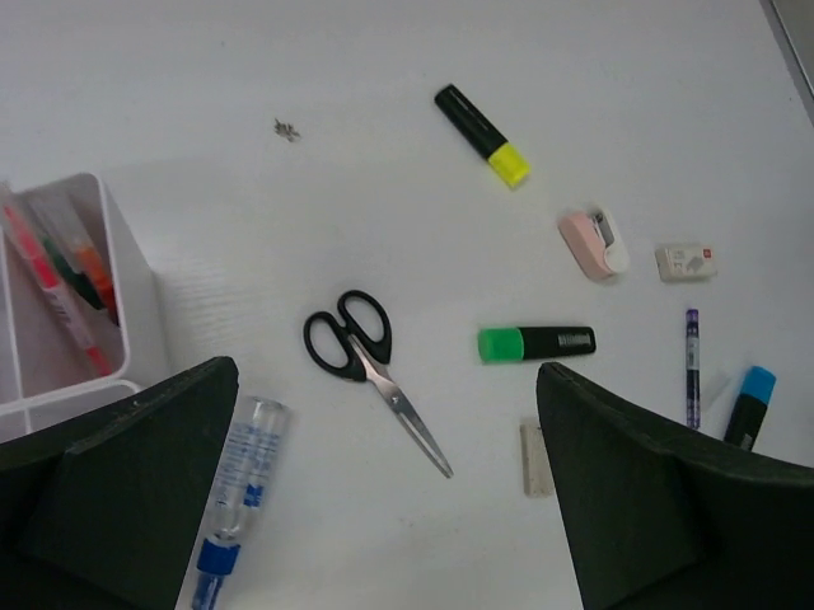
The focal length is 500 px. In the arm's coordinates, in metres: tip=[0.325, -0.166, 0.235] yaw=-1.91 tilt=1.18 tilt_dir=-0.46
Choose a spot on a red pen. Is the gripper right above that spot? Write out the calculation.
Red pen: pixel (18, 229)
Going straight down, the gripper lands at: (301, 418)
Gap right in the image ≈ -0.145 m
Gap up in the image ≈ 0.072 m
Image right, in the arm's axes = (cos(yaw), sin(yaw)) = (cos(-1.91), sin(-1.91)) = (-0.333, -0.943)
Image up, in the arm's axes = (-sin(yaw), cos(yaw)) = (0.943, -0.333)
Move = gap right × image right + gap up × image up = -0.145 × (-0.333, -0.943) + 0.072 × (0.943, -0.333) = (0.116, 0.113) m
New position = tip + move = (0.325, -0.166) + (0.116, 0.113) = (0.441, -0.053) m
Length of the move = √(0.116² + 0.113²) = 0.162 m
Lined up (within 0.02 m)? 0.162 ≥ 0.02, so no
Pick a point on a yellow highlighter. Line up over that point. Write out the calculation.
Yellow highlighter: pixel (487, 140)
Going straight down, the gripper lands at: (301, 418)
Gap right in the image ≈ 0.139 m
Gap up in the image ≈ 0.236 m
Image right, in the arm's axes = (cos(yaw), sin(yaw)) = (cos(-1.91), sin(-1.91)) = (-0.333, -0.943)
Image up, in the arm's axes = (-sin(yaw), cos(yaw)) = (0.943, -0.333)
Move = gap right × image right + gap up × image up = 0.139 × (-0.333, -0.943) + 0.236 × (0.943, -0.333) = (0.176, -0.210) m
New position = tip + move = (0.325, -0.166) + (0.176, -0.210) = (0.501, -0.376) m
Length of the move = √(0.176² + (-0.210)²) = 0.274 m
Lined up before moving (within 0.02 m)? 0.274 ≥ 0.02, so no
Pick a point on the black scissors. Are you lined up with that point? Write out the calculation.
Black scissors: pixel (369, 356)
Going straight down, the gripper lands at: (301, 418)
Gap right in the image ≈ 0.045 m
Gap up in the image ≈ 0.046 m
Image right, in the arm's axes = (cos(yaw), sin(yaw)) = (cos(-1.91), sin(-1.91)) = (-0.333, -0.943)
Image up, in the arm's axes = (-sin(yaw), cos(yaw)) = (0.943, -0.333)
Move = gap right × image right + gap up × image up = 0.045 × (-0.333, -0.943) + 0.046 × (0.943, -0.333) = (0.028, -0.058) m
New position = tip + move = (0.325, -0.166) + (0.028, -0.058) = (0.353, -0.224) m
Length of the move = √(0.028² + (-0.058)²) = 0.064 m
Lined up (within 0.02 m)? 0.064 ≥ 0.02, so no
